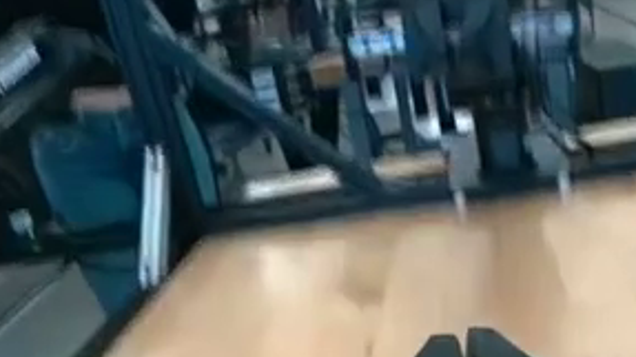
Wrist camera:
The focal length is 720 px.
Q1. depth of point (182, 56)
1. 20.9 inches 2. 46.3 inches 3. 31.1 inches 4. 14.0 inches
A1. 3. 31.1 inches

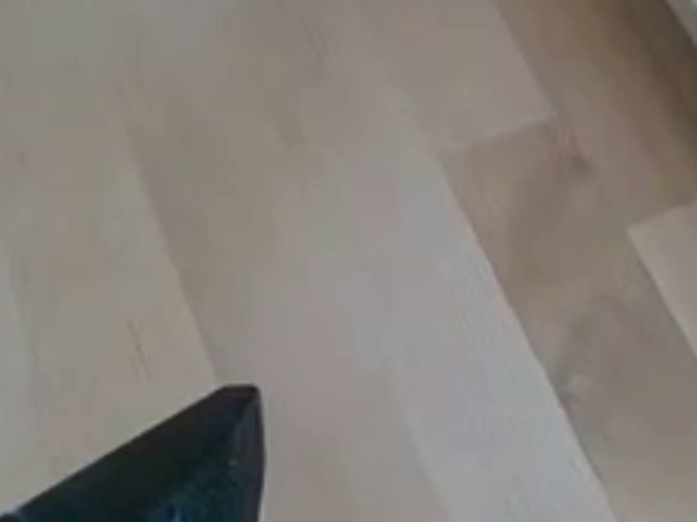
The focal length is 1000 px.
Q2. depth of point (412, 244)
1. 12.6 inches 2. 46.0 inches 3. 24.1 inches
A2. 1. 12.6 inches

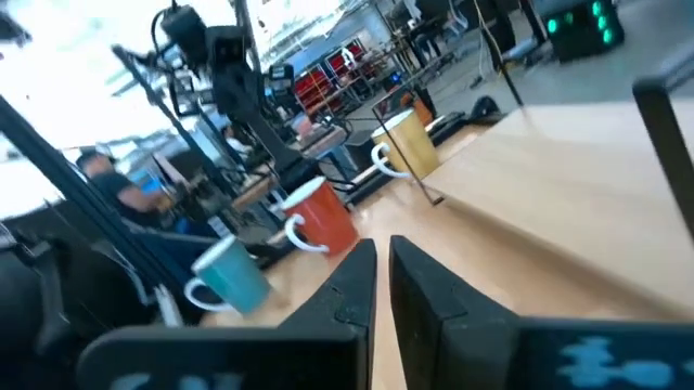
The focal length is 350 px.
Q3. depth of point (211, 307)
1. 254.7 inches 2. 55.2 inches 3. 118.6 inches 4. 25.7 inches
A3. 4. 25.7 inches

